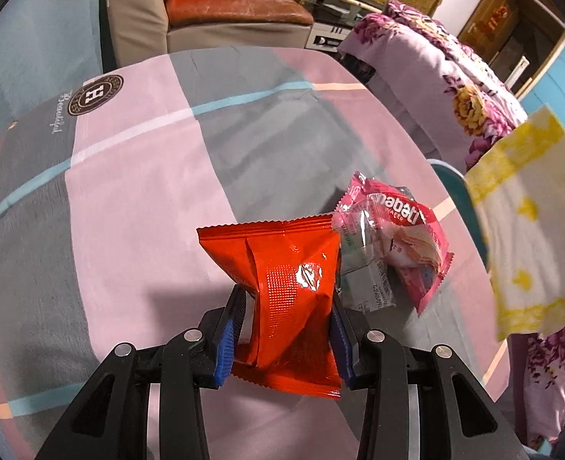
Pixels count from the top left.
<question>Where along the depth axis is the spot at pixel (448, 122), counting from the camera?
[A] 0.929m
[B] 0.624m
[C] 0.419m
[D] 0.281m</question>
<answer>C</answer>
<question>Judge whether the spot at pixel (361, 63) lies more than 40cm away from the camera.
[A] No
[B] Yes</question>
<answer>B</answer>
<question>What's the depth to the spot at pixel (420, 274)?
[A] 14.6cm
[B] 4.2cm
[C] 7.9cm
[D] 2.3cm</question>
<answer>A</answer>
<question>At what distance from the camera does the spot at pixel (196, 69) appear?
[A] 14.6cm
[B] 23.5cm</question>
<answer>B</answer>
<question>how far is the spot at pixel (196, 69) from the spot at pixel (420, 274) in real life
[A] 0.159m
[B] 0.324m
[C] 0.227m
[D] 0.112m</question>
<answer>B</answer>
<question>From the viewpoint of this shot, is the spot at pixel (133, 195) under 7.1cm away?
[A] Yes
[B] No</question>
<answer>B</answer>
